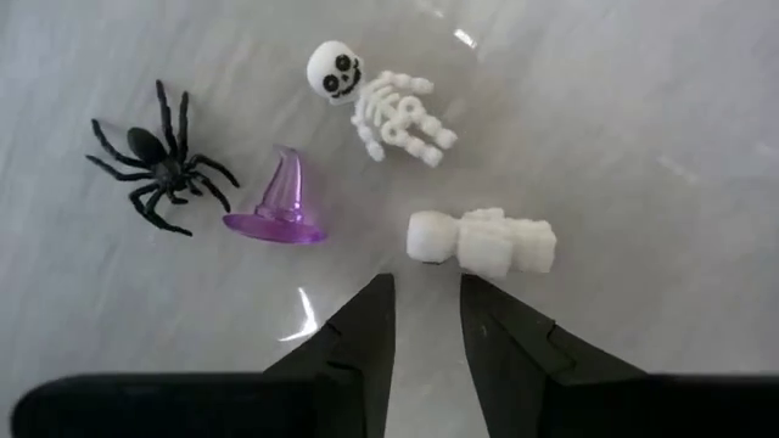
> If this shot were printed on clear film and looked at from the back, would the black spider appear on the right or left of the white skeleton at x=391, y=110?
A. right B. left
A
> An arrow drawn on the photo from the black spider to the white skeleton points which way horizontally, left or right?
A. left B. right
B
